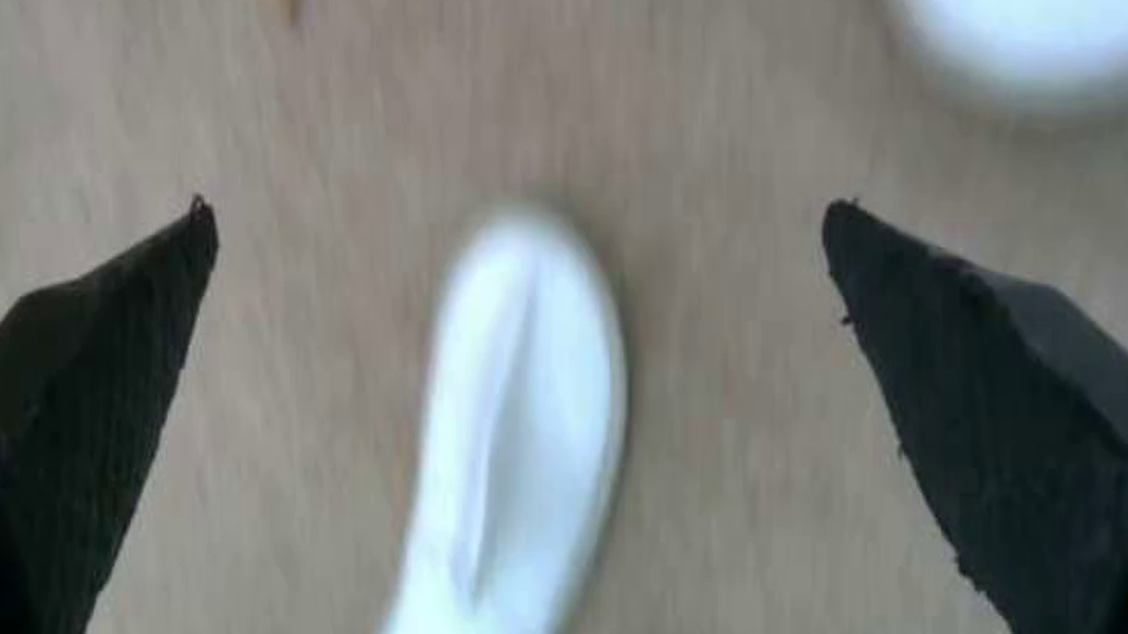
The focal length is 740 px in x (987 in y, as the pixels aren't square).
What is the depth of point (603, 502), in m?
0.339
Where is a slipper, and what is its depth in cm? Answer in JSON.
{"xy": [525, 398], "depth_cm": 33.8}
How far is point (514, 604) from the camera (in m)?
0.349
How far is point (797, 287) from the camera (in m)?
0.298
